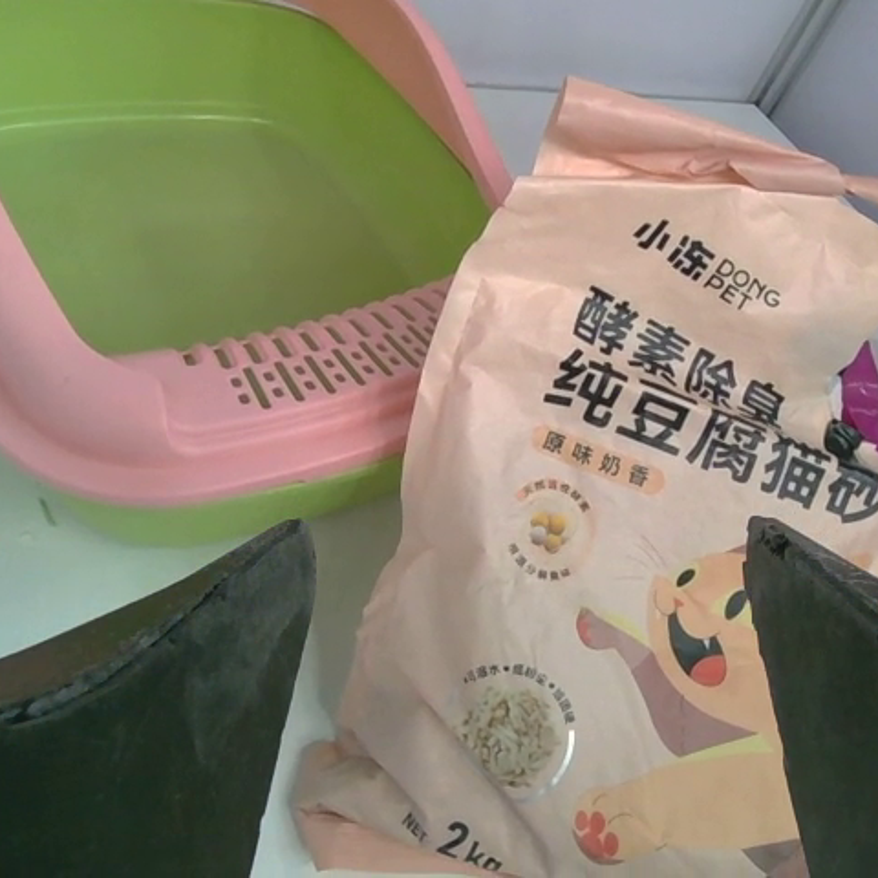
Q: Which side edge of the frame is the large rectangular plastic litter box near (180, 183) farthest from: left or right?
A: right
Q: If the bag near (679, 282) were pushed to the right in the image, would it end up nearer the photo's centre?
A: no
